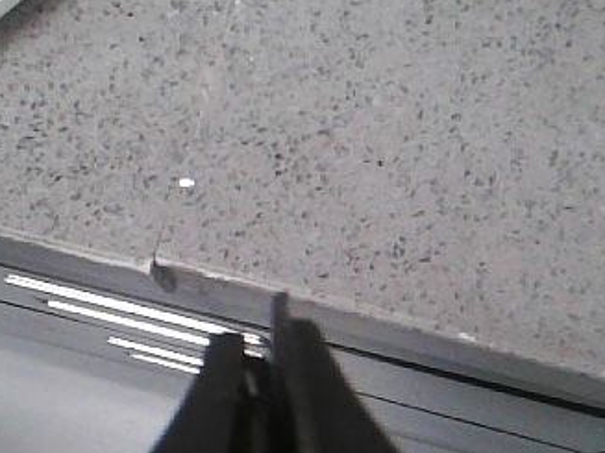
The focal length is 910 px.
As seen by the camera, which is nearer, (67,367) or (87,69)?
(87,69)

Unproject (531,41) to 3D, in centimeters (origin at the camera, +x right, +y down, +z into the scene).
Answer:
(7.3, -5.9, 29.3)

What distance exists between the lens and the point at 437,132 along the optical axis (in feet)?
0.94

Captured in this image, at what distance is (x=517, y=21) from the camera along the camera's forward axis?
29.5 centimetres

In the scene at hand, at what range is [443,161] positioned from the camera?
0.930 feet

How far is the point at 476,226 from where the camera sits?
278mm

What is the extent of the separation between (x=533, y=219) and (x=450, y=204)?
24mm

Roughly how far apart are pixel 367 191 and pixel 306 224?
0.02 metres

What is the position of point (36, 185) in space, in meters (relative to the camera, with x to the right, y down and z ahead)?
(-0.085, -0.013, 0.288)

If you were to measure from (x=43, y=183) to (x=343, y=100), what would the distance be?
0.10 m

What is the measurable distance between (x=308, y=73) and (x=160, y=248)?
0.244 feet

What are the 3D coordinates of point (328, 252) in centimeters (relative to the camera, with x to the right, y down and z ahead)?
(0.8, 0.8, 27.8)

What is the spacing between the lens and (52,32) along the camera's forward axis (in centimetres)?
30.2

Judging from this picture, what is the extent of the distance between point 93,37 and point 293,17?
6.8 cm

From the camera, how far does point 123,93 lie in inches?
11.62

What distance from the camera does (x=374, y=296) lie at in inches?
10.76

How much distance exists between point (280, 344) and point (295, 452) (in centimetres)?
2.4

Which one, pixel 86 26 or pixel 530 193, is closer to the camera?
pixel 530 193

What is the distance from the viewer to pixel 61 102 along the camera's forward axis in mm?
295

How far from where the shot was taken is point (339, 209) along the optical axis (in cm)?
28.1

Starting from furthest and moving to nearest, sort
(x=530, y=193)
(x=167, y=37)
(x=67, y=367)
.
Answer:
(x=67, y=367) → (x=167, y=37) → (x=530, y=193)

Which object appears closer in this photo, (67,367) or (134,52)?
(134,52)

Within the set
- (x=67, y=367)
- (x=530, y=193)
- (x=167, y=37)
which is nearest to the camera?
(x=530, y=193)
